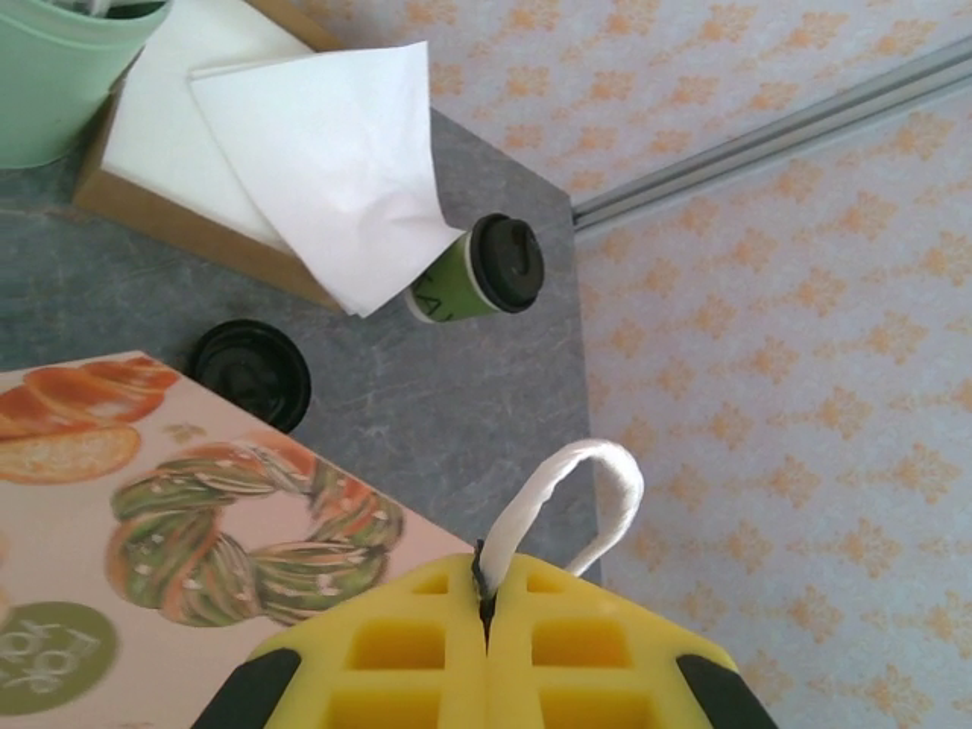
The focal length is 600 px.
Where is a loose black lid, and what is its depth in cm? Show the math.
Pixel: (251, 372)
Edges: (202, 336), (309, 397)
Size in the image = √((309 − 202)² + (397 − 336)²) = 123 px
True size ≈ 8.6 cm
Depth = focal length × true size ÷ size in the image = 600 × 8.6 ÷ 123 = 42.0 cm
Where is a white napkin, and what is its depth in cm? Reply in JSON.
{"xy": [334, 152], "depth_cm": 48.6}
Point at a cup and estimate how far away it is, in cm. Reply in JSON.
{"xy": [483, 274], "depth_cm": 50.0}
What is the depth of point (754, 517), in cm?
69.7
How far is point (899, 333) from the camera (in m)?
0.626
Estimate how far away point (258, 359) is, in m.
0.443
